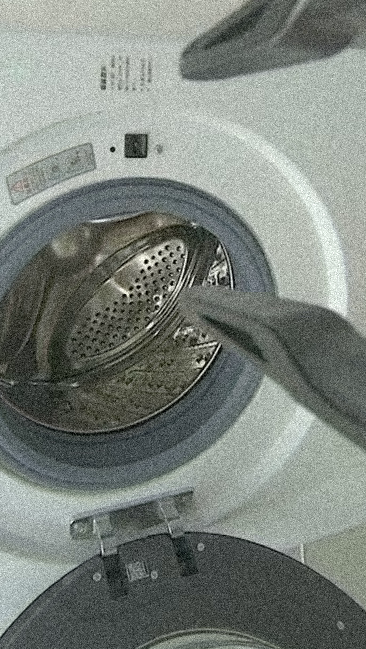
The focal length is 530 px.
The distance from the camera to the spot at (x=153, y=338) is 39.6 in.
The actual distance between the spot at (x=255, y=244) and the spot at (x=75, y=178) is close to 8.2 in.
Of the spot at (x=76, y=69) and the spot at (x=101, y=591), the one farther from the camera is the spot at (x=101, y=591).
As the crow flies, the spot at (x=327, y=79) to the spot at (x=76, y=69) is 9.9 in.
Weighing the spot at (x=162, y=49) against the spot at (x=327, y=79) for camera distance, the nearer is the spot at (x=162, y=49).
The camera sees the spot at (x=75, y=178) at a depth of 18.0 in.
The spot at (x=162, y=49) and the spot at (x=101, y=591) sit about 20.3 in from each other.
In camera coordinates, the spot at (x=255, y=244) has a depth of 22.1 in.
